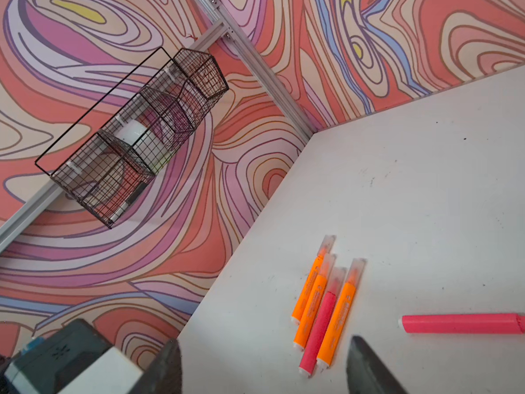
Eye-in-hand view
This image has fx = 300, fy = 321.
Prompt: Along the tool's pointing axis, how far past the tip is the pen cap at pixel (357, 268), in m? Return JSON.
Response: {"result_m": 0.24}

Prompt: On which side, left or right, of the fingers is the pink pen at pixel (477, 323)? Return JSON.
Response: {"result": "right"}

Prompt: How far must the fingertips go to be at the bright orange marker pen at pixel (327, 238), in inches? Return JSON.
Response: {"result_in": 16}

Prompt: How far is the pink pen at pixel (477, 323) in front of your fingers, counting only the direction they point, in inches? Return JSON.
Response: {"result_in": 4}

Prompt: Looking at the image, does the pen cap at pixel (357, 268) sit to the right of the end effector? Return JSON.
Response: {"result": true}

